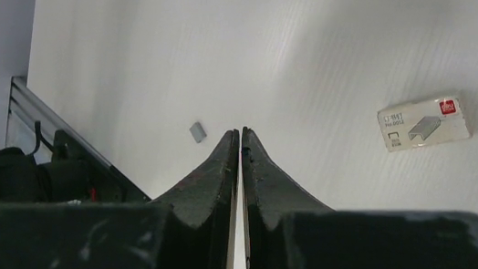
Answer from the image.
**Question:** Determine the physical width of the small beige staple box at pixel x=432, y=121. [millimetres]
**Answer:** About 30 millimeters.

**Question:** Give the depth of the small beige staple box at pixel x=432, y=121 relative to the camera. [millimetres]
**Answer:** The depth is 237 millimeters.

